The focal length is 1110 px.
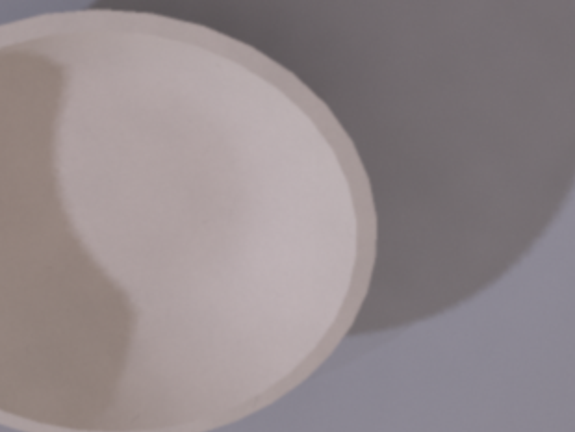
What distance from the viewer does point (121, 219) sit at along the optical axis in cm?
18.3

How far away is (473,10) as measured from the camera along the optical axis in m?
0.17

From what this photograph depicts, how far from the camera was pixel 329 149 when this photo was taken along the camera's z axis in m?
0.16

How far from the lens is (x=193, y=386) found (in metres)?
0.19

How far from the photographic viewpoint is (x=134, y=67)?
0.17m

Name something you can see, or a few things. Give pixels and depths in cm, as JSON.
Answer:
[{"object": "bowl", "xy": [106, 227], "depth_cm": 18.4}]

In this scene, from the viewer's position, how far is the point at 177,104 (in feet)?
0.56
